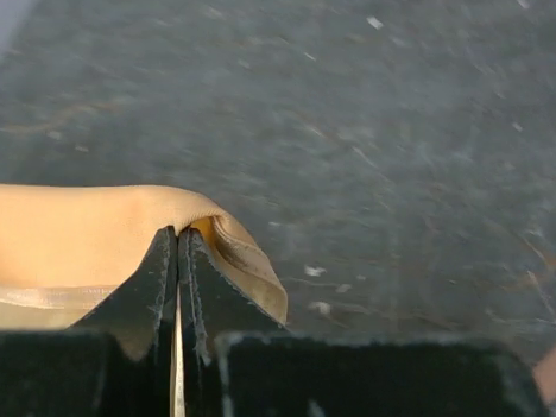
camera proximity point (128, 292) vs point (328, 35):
Point (128, 292)
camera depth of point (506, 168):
340 millimeters
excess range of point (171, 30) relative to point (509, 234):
173 millimeters
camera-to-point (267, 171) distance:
396 millimeters
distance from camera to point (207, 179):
412 millimeters
